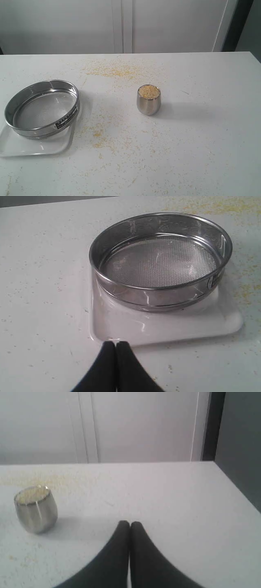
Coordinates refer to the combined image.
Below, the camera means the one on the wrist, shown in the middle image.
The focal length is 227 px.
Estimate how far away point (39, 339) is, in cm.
29.9
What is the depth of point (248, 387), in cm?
23.4
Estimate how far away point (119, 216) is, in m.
0.564
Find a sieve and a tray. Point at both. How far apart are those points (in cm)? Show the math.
Sieve: pixel (160, 260), depth ≈ 39.7 cm
Tray: pixel (163, 328), depth ≈ 29.7 cm
Gap in the image plane ≈ 10.5 cm
Depth gap = 39.7 − 29.7 = 10.0 cm
Total distance = √(gap in the image plane² + depth gap²) = √(10.5² + 10.0²) = 14.5 cm
